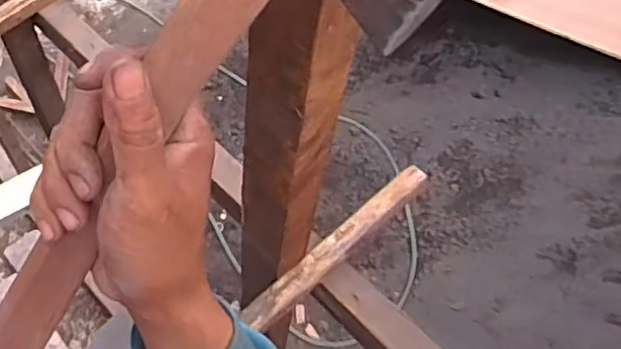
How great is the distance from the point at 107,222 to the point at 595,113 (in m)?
2.443

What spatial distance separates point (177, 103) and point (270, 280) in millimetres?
577

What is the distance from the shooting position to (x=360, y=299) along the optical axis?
33.89 inches

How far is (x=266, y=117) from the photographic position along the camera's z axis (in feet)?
1.874

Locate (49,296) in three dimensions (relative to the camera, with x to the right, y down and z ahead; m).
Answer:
(-0.133, 0.063, 0.313)

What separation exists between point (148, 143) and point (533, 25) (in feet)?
8.406

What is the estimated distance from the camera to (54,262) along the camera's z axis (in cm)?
30.0

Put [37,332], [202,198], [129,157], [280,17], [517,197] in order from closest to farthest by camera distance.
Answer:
[129,157]
[202,198]
[37,332]
[280,17]
[517,197]

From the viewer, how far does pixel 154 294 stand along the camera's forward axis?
281 mm

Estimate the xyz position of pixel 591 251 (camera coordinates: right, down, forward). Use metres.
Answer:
(0.900, 0.240, 2.347)

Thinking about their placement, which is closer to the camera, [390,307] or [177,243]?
[177,243]

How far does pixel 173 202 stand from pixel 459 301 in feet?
7.665

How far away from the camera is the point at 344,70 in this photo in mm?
512

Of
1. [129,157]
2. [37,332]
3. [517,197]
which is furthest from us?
[517,197]

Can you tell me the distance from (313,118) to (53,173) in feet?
0.987

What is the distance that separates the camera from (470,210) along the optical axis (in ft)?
8.509

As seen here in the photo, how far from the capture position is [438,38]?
2.847 m

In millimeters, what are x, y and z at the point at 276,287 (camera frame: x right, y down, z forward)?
(-47, 140, 818)

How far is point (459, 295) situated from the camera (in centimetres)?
249.3

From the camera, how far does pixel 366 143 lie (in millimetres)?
2844

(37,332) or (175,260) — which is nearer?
(175,260)

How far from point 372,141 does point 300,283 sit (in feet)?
6.748

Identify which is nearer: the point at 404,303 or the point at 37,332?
the point at 37,332
